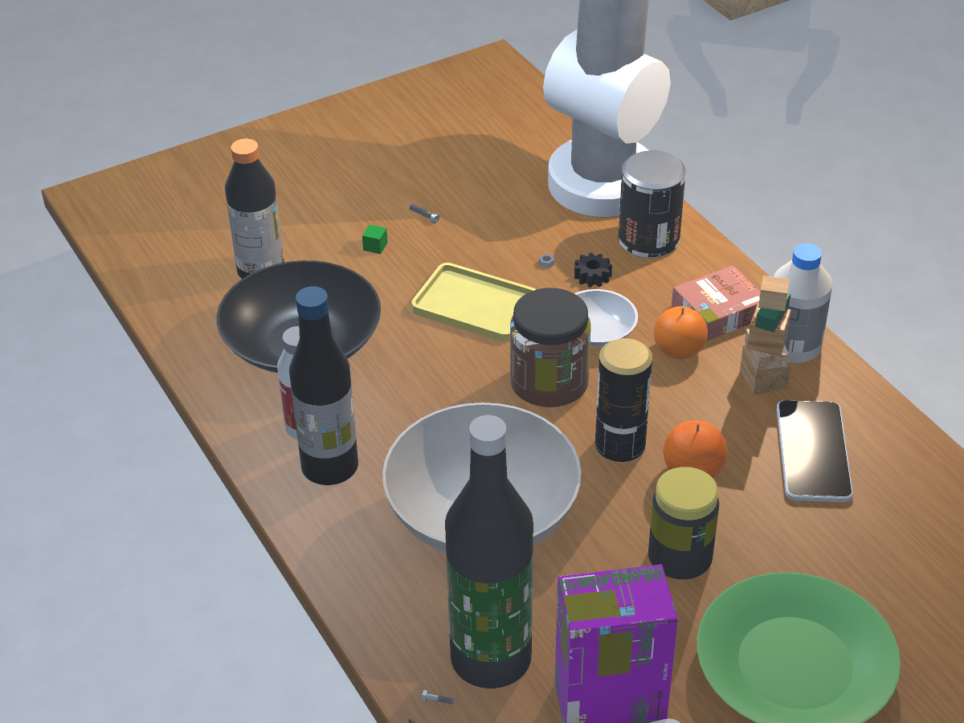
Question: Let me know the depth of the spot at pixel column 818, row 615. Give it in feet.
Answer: 5.1 ft

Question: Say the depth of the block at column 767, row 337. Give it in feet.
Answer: 5.7 ft

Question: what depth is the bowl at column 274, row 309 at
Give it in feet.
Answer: 6.2 ft

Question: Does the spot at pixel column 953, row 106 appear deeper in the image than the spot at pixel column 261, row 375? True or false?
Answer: True

